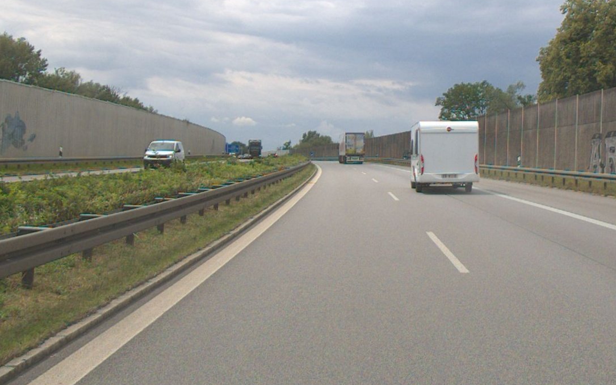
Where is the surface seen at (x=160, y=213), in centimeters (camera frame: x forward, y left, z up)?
(1340, 209, -28)

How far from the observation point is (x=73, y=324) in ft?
26.2

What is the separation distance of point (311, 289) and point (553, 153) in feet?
134

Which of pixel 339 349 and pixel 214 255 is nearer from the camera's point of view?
pixel 339 349

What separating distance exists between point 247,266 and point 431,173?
829 inches

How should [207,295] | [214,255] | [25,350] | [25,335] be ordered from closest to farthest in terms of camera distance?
[25,350]
[25,335]
[207,295]
[214,255]

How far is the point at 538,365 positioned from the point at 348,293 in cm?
382

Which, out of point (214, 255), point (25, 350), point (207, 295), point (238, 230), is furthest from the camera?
point (238, 230)

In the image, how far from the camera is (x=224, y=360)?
7.01 meters

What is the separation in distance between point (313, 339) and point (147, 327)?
158 centimetres

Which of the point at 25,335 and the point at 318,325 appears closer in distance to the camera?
the point at 25,335

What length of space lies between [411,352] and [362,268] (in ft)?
17.3

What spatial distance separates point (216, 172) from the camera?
2495cm

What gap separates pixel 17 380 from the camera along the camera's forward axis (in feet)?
20.9

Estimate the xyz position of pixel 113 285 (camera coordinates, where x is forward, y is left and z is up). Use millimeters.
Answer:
(9764, 1995, -914)

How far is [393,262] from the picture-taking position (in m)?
12.9

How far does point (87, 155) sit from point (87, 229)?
56.0 m

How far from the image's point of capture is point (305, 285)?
35.4 feet

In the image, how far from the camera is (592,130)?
42000mm

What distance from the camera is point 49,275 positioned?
9892mm

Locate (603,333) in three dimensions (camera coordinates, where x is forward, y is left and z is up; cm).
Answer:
(767, -251, -115)

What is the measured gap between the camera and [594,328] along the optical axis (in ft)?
25.7

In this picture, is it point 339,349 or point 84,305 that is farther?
point 84,305
